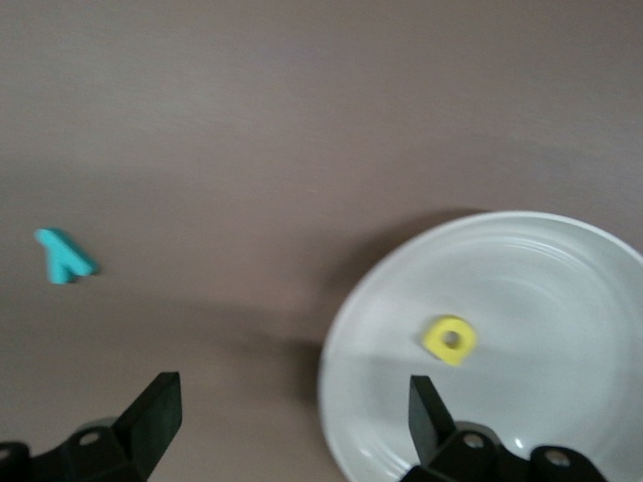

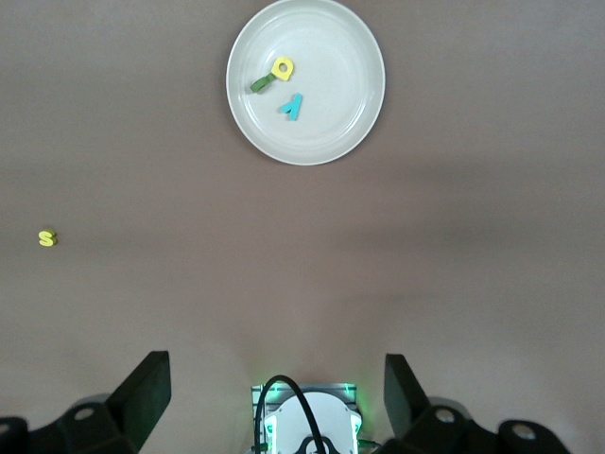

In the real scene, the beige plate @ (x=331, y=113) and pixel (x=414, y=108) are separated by 11.3 cm, point to point.
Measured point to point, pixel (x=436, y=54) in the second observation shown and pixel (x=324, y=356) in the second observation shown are 51.0 cm apart.
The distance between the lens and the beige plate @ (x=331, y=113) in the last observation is 49.0 cm.
